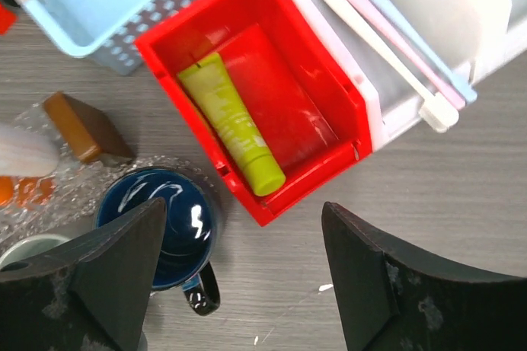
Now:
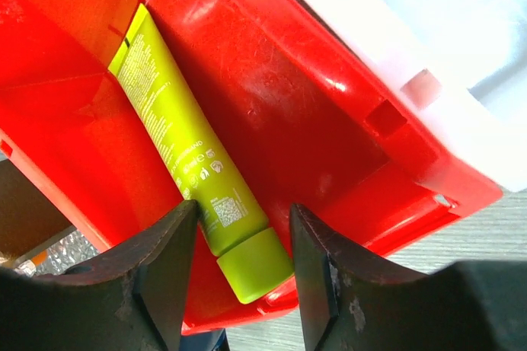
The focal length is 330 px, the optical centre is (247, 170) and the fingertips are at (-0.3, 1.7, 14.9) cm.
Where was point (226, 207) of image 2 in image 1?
[259, 140]
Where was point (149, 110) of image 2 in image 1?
[215, 95]
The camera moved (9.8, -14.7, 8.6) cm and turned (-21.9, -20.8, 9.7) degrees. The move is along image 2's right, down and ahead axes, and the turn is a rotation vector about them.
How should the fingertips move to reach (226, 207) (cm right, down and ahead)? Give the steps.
Match in image 1: (259, 140)
Lens distortion: small
With the camera's turn undone = (259, 140) rotated by (21.9, 20.8, -9.7) degrees = (378, -23)
Shift in y = -23 - 207 = -230 px
Pixels from centre = -23 - 170 = -193 px
Depth = (focal length * move down - pixels from centre * move ahead) / shift = (330 * (-14.7) - (-193) * 8.6) / (-230) = (-4851 - (-1659.8)) / (-230) = -3191.2 / (-230) = 13.9 cm
Right of the camera = (x - centre x) * depth / focal length = (226 - 247) * 13.9 / 330 = -0.9 cm
Down from the camera = (y - centre y) * depth / focal length = (207 - 170) * 13.9 / 330 = 1.6 cm
Offset = (right, down, depth) - fingertips = (-0.9, 1.6, 13.9) - (-0.3, 1.7, 14.9) = (-0.6, -0.1, -1.0) cm
Would the fingertips close on that exact spot? yes
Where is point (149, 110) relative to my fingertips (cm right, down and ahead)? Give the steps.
Match in image 1: (215, 95)
Lens distortion: small
With the camera's turn undone = (215, 95) rotated by (21.9, 20.8, -9.7) degrees = (316, -67)
Shift in y = -67 - 110 = -177 px
Pixels from centre = -67 - 170 = -237 px
Depth = (focal length * move down - pixels from centre * move ahead) / shift = (330 * (-14.7) - (-237) * 8.6) / (-177) = (-4851 - (-2038.2)) / (-177) = -2812.8 / (-177) = 15.9 cm
Right of the camera = (x - centre x) * depth / focal length = (149 - 247) * 15.9 / 330 = -4.7 cm
Down from the camera = (y - centre y) * depth / focal length = (110 - 170) * 15.9 / 330 = -2.9 cm
Offset = (right, down, depth) - fingertips = (-4.7, -2.9, 15.9) - (-0.3, 1.7, 14.9) = (-4.4, -4.6, 1.0) cm
Would the fingertips close on that exact spot? no
